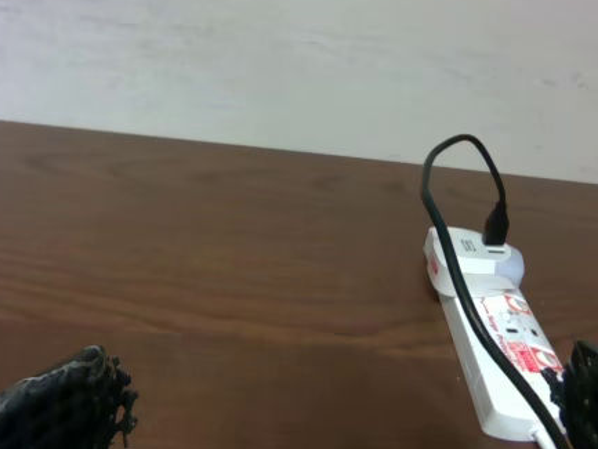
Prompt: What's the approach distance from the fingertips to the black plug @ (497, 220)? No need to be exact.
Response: 25cm

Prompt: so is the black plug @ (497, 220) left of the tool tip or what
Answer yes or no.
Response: No

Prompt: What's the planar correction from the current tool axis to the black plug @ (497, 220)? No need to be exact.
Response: 13cm right; 7cm down

